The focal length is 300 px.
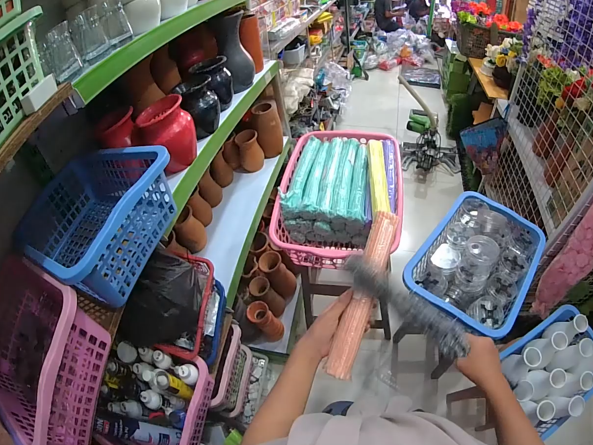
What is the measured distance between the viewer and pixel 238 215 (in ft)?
3.76

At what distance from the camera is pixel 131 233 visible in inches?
18.44

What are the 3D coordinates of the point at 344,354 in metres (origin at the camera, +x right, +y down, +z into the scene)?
(0.068, 0.210, 0.442)

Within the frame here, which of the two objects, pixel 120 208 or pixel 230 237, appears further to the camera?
pixel 230 237

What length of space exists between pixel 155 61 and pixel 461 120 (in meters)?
2.15

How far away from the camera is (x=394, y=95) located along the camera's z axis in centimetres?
272.6

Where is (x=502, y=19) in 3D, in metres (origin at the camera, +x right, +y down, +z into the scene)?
(1.527, -1.644, 1.548)

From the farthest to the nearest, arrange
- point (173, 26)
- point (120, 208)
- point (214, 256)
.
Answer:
point (214, 256)
point (173, 26)
point (120, 208)

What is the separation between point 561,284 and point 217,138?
3.813ft

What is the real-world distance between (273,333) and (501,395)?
3.363ft

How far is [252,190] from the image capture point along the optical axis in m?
1.23

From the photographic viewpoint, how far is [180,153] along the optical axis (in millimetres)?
685

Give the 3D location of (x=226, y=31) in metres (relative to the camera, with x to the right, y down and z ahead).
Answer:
(-0.261, -0.599, 0.813)

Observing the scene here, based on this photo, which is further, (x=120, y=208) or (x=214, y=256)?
(x=214, y=256)

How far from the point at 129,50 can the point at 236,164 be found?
85.4 centimetres

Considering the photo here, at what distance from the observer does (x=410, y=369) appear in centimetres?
122.8

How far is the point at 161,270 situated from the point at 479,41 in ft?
7.61

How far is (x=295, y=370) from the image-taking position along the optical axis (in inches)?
17.95

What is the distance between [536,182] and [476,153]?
0.50 metres

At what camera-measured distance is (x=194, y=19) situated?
54.6cm

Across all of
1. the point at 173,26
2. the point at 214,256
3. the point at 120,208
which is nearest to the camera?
the point at 120,208

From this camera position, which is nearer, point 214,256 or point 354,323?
point 354,323

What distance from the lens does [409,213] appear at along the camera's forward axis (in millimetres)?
1839
